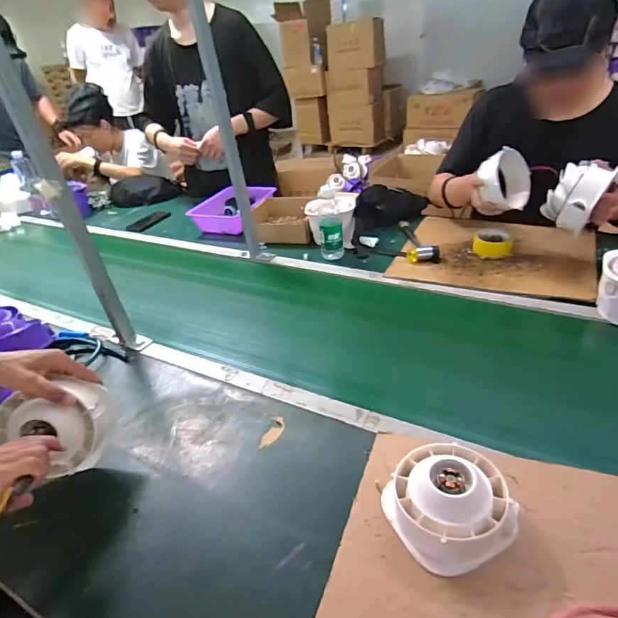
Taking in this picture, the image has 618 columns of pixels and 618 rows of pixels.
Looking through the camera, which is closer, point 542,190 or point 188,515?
point 188,515

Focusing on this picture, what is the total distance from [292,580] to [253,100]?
1.442 metres

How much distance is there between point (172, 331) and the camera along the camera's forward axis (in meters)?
0.998

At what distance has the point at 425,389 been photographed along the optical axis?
87.3 centimetres

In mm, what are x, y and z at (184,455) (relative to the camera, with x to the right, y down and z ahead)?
(-185, 219, 622)

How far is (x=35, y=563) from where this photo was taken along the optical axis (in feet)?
1.744

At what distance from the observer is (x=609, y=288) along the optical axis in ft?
2.493

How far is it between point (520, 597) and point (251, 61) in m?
1.561

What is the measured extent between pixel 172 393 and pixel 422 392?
0.495 m

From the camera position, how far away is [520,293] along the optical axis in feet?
2.967

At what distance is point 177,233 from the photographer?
1.403 meters

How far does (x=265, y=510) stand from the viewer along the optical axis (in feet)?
1.737

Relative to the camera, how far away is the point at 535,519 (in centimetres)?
48.0

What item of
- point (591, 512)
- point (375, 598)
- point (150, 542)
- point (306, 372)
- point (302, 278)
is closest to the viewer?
point (375, 598)

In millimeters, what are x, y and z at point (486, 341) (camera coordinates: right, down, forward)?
(382, 72, 888)

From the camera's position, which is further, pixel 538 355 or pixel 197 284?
pixel 197 284

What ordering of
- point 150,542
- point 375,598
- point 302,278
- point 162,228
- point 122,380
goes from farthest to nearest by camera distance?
point 162,228
point 302,278
point 122,380
point 150,542
point 375,598

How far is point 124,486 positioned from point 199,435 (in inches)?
4.85

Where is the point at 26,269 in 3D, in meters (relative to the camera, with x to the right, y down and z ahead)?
(-1.075, -0.147, 1.682)

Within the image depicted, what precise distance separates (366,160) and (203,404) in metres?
2.344

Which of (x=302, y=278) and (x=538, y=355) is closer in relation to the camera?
(x=538, y=355)

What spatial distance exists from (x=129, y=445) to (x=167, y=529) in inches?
6.76

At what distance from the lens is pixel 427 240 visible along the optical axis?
115.2 cm
